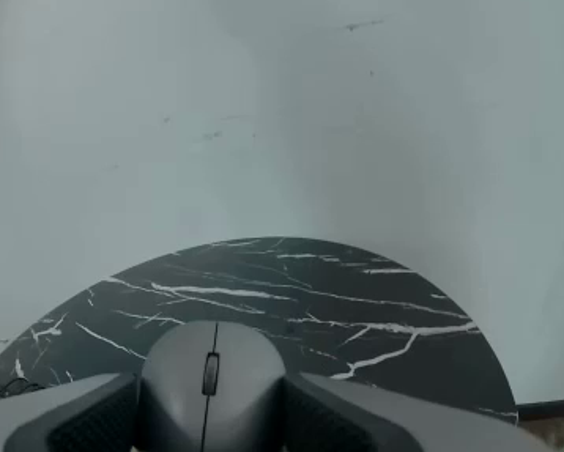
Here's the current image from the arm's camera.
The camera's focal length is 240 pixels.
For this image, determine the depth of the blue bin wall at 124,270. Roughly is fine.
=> not in frame
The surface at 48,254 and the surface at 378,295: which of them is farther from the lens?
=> the surface at 48,254
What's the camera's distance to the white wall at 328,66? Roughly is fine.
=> about 46 centimeters
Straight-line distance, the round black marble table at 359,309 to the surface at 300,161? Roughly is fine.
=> about 34 centimeters
